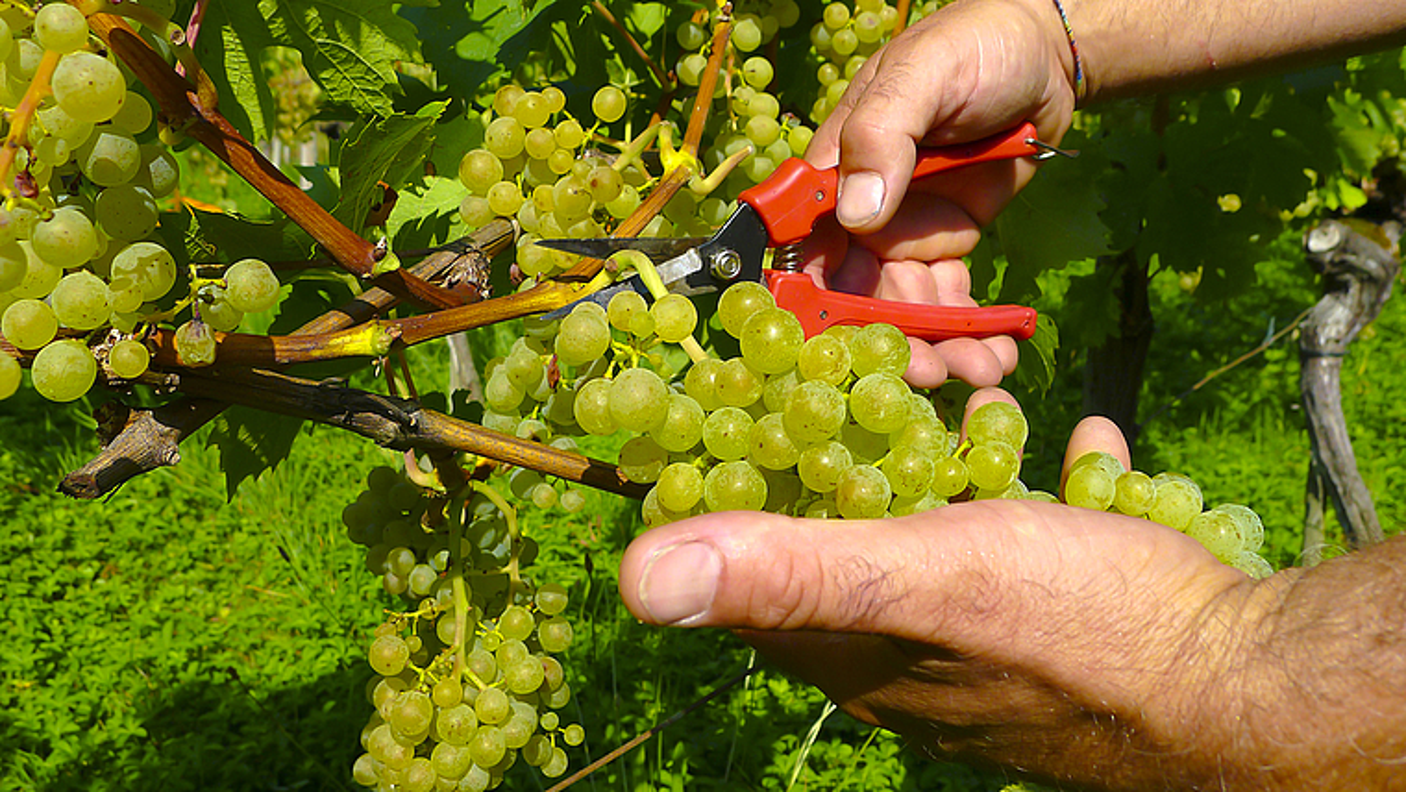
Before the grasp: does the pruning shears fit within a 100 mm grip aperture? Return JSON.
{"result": true}
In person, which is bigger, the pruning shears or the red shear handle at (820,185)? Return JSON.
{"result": "pruning shears"}
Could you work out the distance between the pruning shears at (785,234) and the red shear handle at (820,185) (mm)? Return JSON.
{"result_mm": 24}
